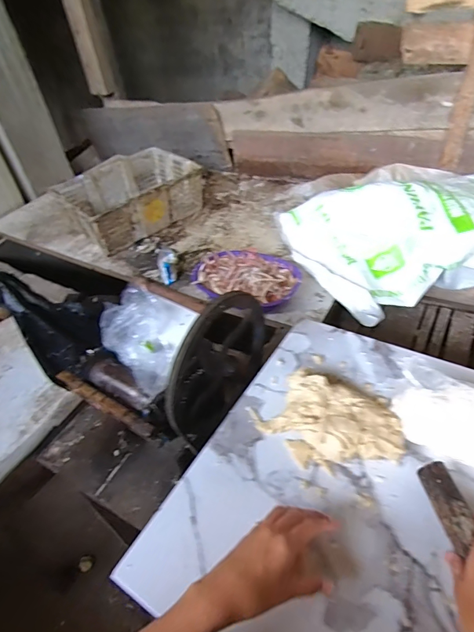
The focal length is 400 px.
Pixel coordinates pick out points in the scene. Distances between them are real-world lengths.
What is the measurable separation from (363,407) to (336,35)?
2.439m

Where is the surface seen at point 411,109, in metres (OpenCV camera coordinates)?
(0.586, -0.691, 1.329)

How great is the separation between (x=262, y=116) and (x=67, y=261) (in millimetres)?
917

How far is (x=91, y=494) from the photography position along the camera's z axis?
0.789 metres

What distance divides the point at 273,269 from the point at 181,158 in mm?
711

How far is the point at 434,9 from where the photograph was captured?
45.04 inches

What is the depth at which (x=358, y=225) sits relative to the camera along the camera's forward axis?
1095mm

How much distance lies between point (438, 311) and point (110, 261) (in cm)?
106.3

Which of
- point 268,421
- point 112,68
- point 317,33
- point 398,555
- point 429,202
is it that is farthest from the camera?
point 317,33

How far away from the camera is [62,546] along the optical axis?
3.985ft

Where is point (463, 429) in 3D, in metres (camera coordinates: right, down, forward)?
(0.280, 0.140, 0.490)

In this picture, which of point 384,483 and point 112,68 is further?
point 112,68

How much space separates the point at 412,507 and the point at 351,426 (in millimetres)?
114

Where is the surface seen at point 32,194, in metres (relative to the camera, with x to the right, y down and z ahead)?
(-0.894, -0.531, 1.734)

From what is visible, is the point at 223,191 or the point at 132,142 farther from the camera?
the point at 132,142

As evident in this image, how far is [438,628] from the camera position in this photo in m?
0.388

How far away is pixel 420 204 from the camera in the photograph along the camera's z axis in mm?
1011

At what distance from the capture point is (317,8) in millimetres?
2155

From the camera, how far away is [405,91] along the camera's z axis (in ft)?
4.271

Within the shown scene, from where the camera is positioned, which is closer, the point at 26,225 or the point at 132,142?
the point at 26,225

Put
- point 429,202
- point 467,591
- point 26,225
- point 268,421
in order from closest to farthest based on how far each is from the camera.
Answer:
point 467,591 < point 268,421 < point 429,202 < point 26,225

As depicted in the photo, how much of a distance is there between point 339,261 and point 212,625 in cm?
88.1

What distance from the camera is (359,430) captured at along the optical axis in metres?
0.517
